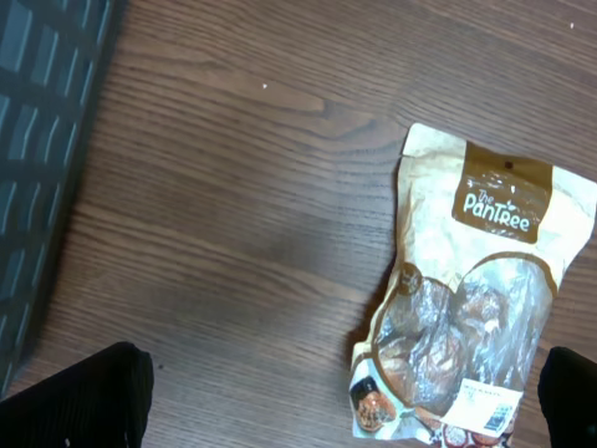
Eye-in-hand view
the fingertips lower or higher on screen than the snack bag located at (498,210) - lower
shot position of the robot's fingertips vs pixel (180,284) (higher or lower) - lower
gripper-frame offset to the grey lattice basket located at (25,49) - left by 13.4 centimeters, up by 6.4 centimeters, forward by 11.8 centimeters
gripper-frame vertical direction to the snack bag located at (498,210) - down
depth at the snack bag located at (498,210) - 28.8 centimeters
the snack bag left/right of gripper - right
